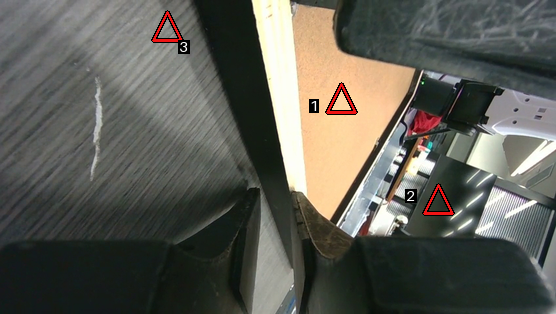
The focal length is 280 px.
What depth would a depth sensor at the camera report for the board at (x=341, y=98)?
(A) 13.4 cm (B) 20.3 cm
B

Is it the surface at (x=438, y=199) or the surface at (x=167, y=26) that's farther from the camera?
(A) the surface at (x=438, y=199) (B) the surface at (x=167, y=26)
A

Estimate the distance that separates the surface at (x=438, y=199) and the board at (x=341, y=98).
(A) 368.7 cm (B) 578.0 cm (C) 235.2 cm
A

